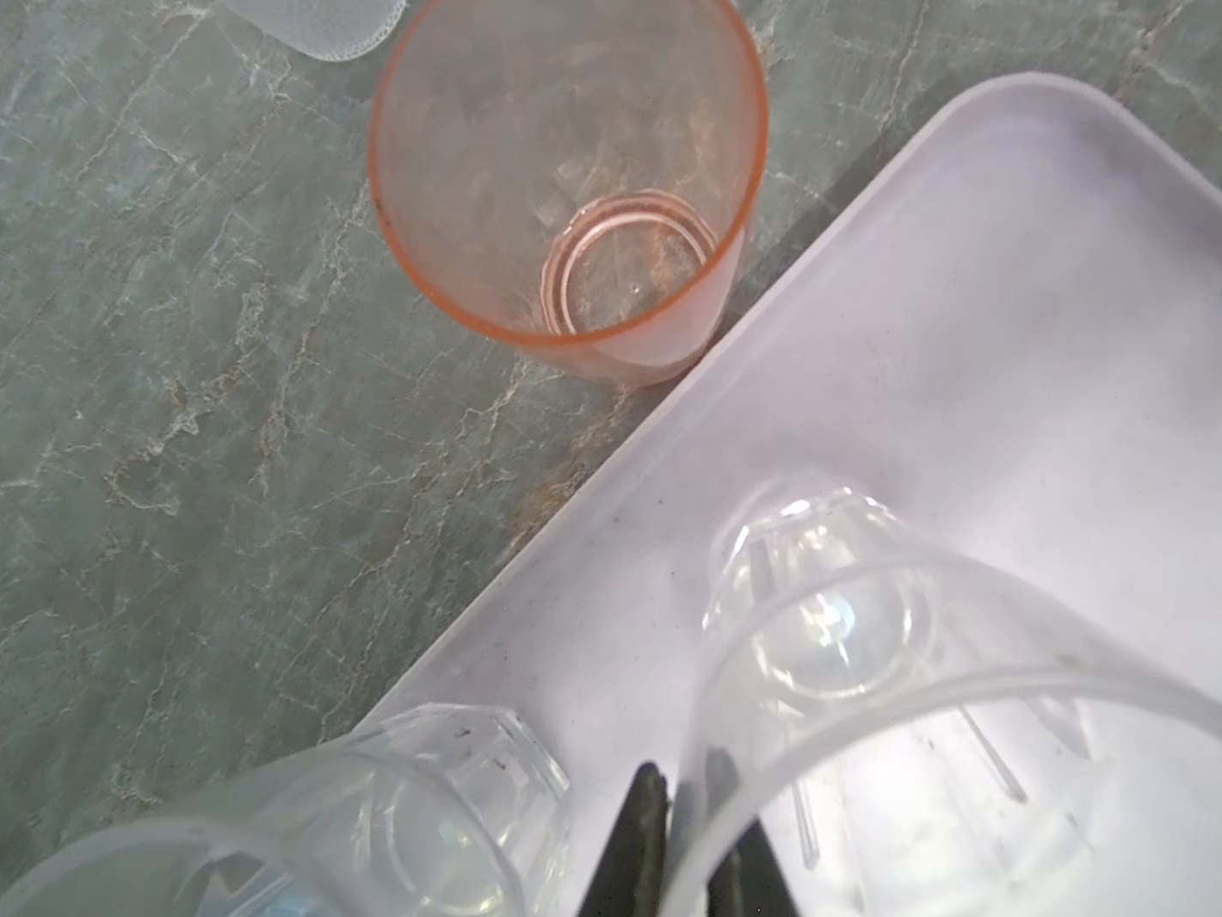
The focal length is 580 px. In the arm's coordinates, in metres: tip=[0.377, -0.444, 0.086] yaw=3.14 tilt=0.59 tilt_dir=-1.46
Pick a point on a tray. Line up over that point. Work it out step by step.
Tray: at (1041, 345)
Spot straight below the gripper: (684, 791)
Offset right in the image: about 0.098 m
Offset up in the image: about 0.088 m
Image right, in the arm's axes = (cos(yaw), sin(yaw)) = (cos(3.14), sin(3.14)) = (-1.000, 0.002)
Image up, in the arm's axes = (-sin(yaw), cos(yaw)) = (-0.002, -1.000)
Move = offset right * image right + offset up * image up = 0.098 * (-1.000, 0.002) + 0.088 * (-0.002, -1.000) = (-0.098, -0.088) m
New position = tip + move = (0.377, -0.444) + (-0.098, -0.088) = (0.279, -0.532) m
Distance to move = sqrt((-0.098)^2 + (-0.088)^2) = 0.132 m
Lined up to begin with (within 0.02 m)? 0.132 >= 0.02, so no
